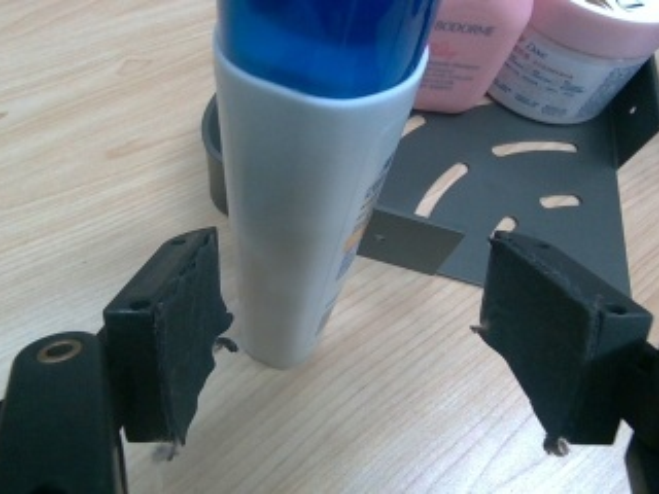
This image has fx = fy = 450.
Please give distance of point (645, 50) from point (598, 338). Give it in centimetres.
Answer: 23.7 centimetres
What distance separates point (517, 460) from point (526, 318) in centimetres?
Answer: 12.4 centimetres
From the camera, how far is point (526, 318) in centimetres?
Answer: 9.0 centimetres
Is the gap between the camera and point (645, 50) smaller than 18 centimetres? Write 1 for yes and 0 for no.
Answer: 0
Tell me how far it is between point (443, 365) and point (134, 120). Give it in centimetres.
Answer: 20.4 centimetres
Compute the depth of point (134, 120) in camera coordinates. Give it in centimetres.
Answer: 24.2 centimetres
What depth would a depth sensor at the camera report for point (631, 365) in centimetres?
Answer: 7.3 centimetres
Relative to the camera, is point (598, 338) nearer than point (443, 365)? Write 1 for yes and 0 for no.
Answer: 1
